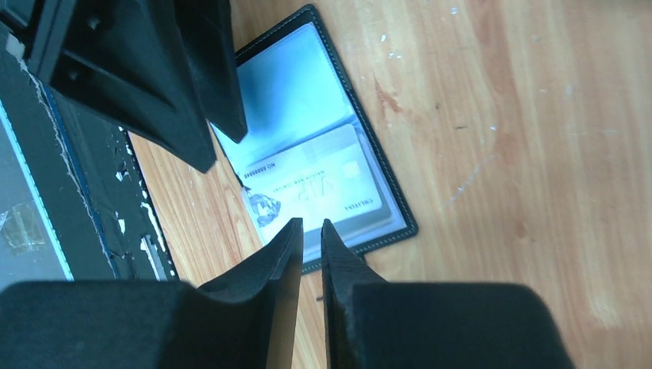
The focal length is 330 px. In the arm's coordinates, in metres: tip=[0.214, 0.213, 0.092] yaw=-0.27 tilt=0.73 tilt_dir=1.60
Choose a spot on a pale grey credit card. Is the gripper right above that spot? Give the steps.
Pale grey credit card: at (313, 182)
Where the gripper would land: (338, 197)
Offset right in the picture: about -0.017 m
Offset up in the picture: about 0.008 m
Picture right, in the arm's axes = (cos(yaw), sin(yaw)) = (cos(-0.27), sin(-0.27)) = (0.964, -0.267)
Picture up, in the arm's axes = (-sin(yaw), cos(yaw)) = (0.267, 0.964)
Move = offset right * picture right + offset up * picture up = -0.017 * (0.964, -0.267) + 0.008 * (0.267, 0.964) = (-0.014, 0.012) m
New position = tip + move = (0.214, 0.213) + (-0.014, 0.012) = (0.200, 0.225) m
Distance to move = sqrt((-0.014)^2 + 0.012^2) = 0.018 m
Lined up (within 0.02 m)? 0.018 < 0.02, so yes
